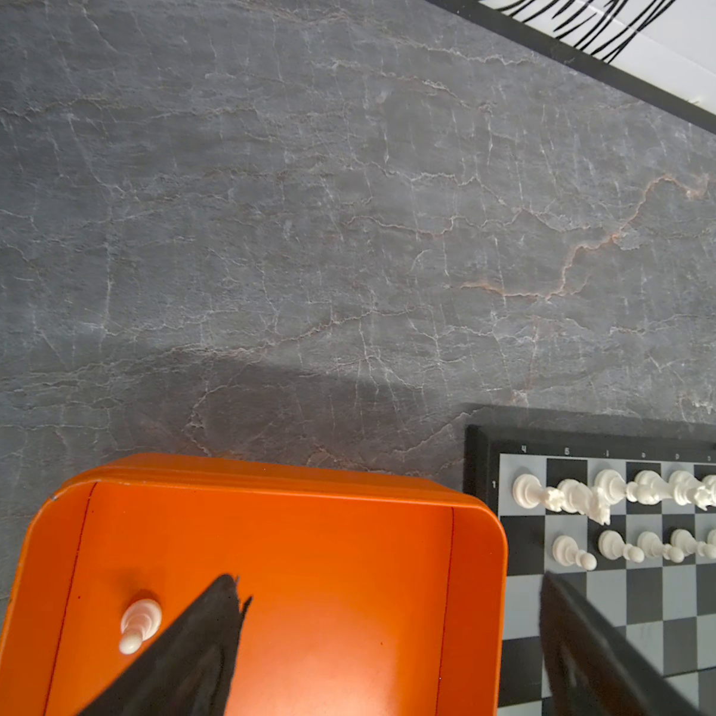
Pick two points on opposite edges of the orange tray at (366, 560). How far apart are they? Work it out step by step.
Physical span ~ 18.2 cm
Edges: (14, 585), (504, 585)
Apparent span = 504 - 14 = 490 px
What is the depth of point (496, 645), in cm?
17.8
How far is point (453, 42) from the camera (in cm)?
26.8
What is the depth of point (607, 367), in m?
0.29
